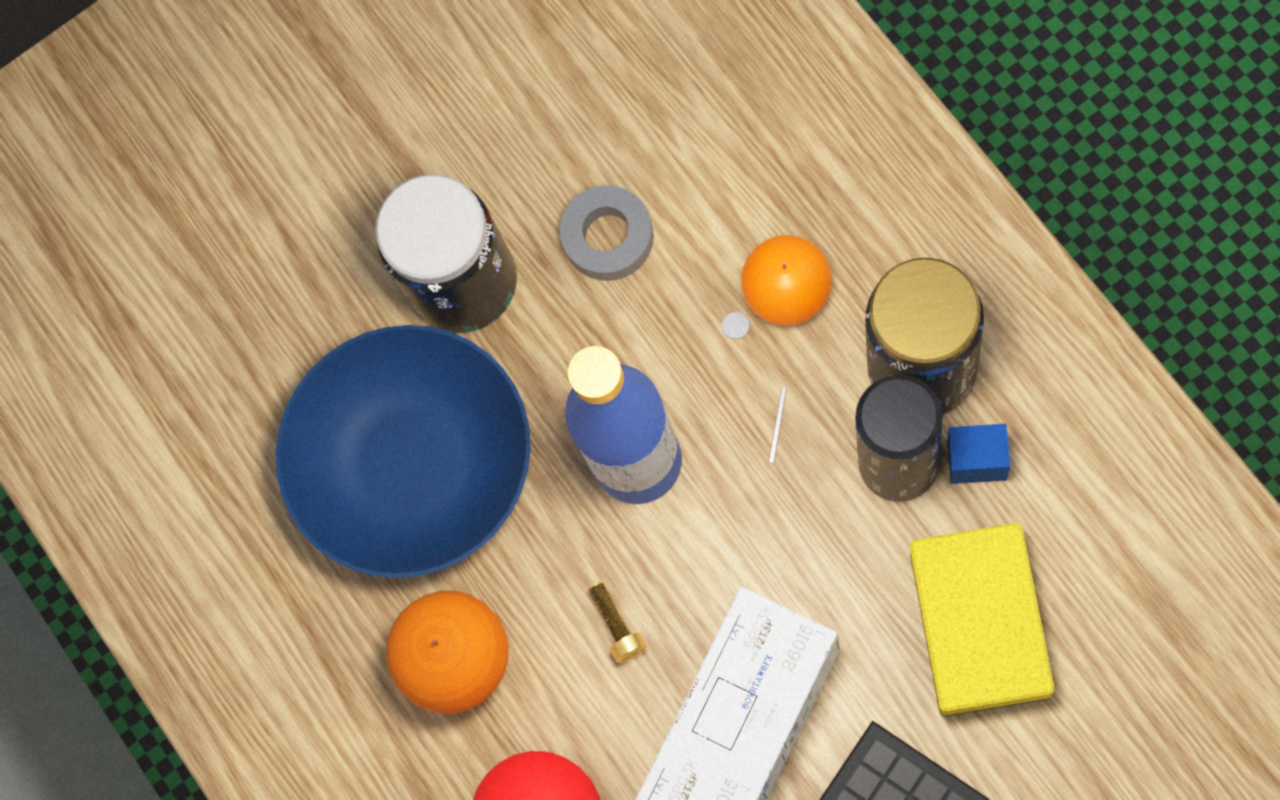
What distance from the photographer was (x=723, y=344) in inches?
61.49

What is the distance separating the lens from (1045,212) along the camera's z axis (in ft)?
7.221

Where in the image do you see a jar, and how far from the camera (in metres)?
[926,328], 1.408 metres

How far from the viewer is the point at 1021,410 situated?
60.19 inches

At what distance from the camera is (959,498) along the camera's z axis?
1.519 m

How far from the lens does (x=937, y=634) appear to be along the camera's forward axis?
1465 mm

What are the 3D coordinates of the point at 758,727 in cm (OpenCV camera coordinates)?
(7.3, 20.3, 142.7)

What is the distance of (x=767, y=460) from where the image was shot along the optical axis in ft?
5.049

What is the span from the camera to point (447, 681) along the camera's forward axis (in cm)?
145.7

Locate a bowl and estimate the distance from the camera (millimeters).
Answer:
[403,451], 1563 millimeters

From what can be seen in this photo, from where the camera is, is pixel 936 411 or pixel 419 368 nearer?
pixel 936 411

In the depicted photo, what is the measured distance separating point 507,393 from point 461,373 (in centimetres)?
4.1

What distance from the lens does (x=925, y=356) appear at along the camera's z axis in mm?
1404

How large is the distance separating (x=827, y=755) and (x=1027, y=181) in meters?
0.883

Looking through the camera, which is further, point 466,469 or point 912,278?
point 466,469

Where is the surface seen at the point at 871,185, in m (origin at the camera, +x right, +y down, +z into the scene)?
(0.158, -0.147, 1.579)

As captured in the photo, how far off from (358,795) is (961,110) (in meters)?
1.029

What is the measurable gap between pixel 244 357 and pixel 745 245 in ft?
1.163
